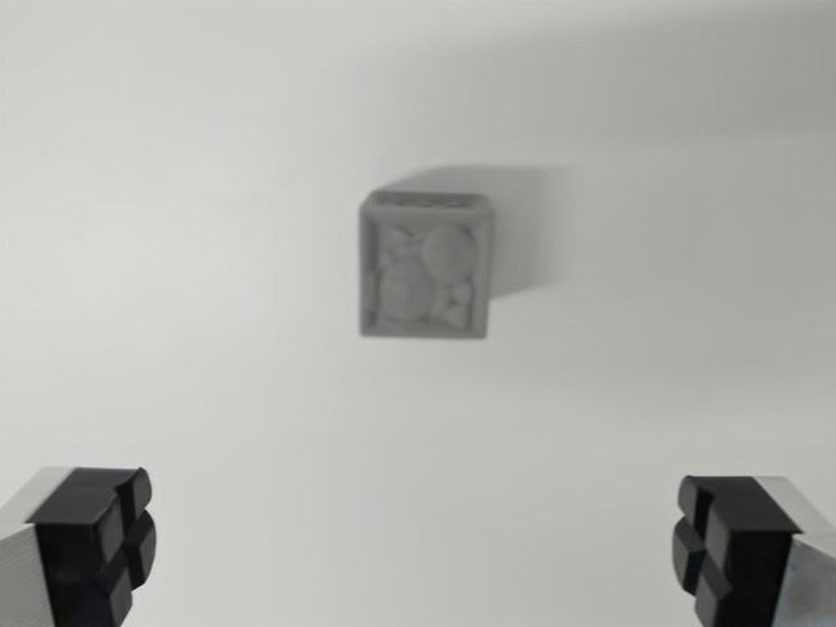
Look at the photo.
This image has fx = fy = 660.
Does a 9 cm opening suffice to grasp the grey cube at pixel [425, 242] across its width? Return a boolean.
True
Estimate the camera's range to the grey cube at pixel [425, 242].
~26.4 cm.
